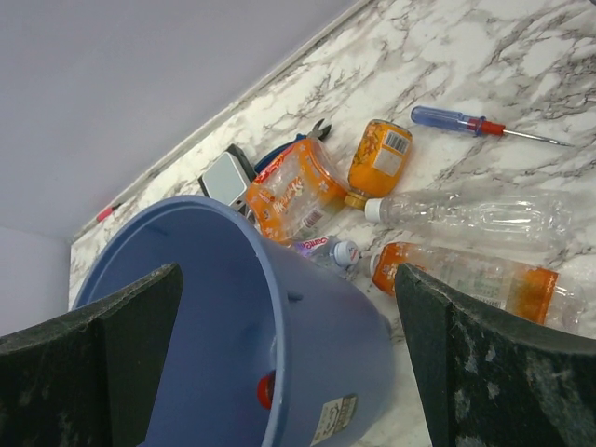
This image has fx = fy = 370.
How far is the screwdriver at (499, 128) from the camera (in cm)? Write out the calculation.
Real size ~ 17.5 cm
Endpoints: (411, 113), (560, 140)
Size in the image = sqrt((560 - 411)**2 + (140 - 113)**2) = 151 px
Depth = focal length * real size / size in the image = 370 * 17.5 / 151 = 42.9 cm
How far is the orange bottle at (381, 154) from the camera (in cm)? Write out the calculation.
Real size ~ 11.3 cm
Endpoints: (360, 209), (394, 124)
Size in the image = sqrt((394 - 360)**2 + (209 - 124)**2) = 92 px
Depth = focal length * real size / size in the image = 370 * 11.3 / 92 = 45.4 cm
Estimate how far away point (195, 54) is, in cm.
65.4
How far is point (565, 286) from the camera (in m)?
0.361
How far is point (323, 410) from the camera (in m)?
0.248
